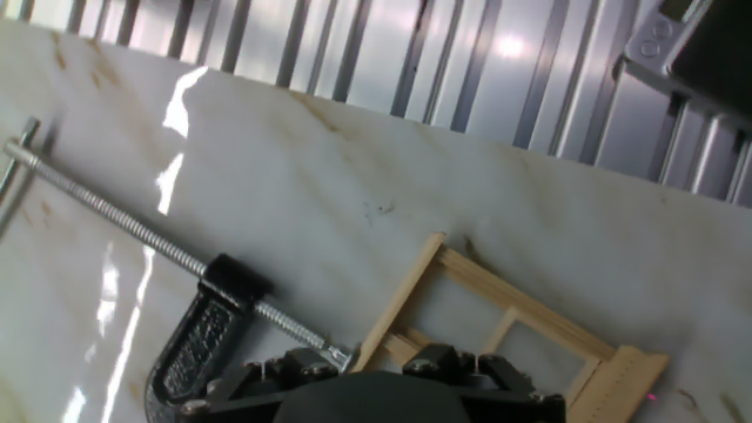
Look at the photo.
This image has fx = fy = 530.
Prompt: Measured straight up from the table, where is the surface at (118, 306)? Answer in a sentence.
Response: It's 0.0 centimeters up.

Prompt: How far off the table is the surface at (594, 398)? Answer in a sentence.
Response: Its height is 1.5 centimeters.

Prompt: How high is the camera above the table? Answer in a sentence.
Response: It's 33.8 centimeters up.

